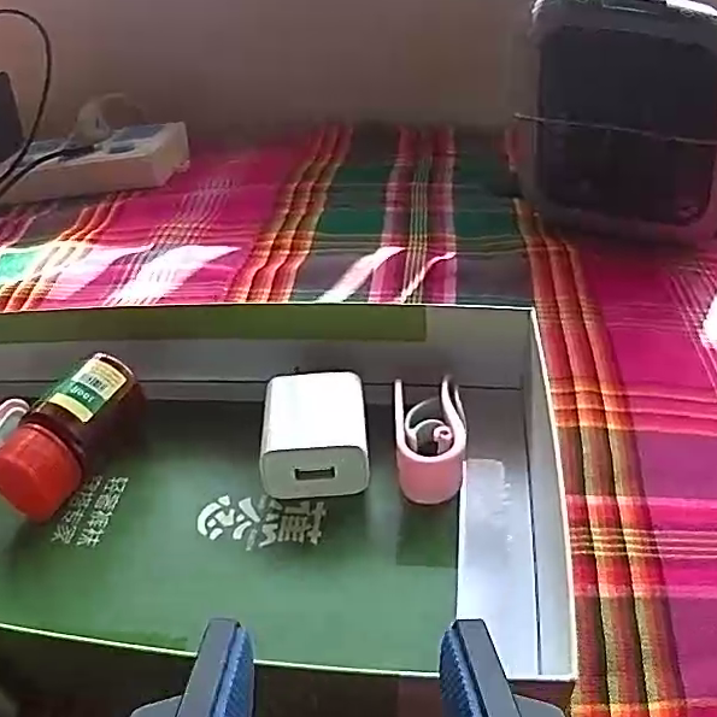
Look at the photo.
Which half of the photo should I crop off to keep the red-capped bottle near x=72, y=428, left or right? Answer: Right
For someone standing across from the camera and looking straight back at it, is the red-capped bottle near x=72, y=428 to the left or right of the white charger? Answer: Right
